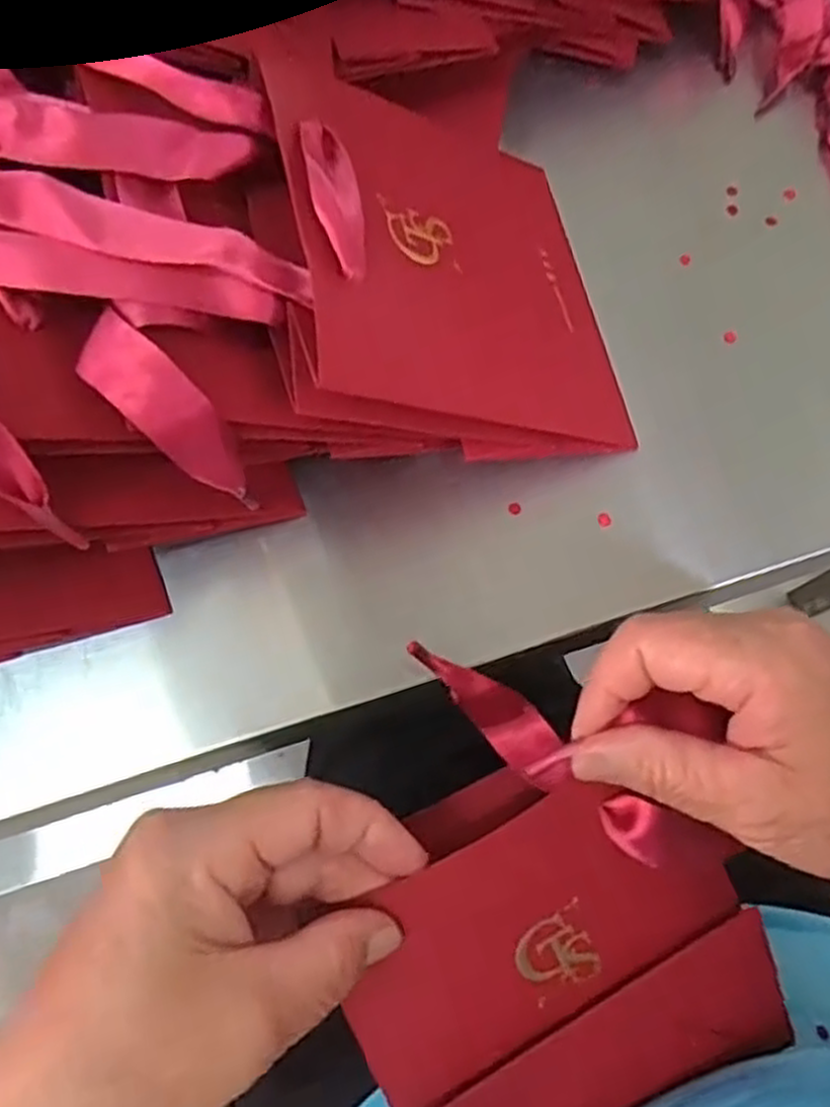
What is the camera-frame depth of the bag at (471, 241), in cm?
27.7
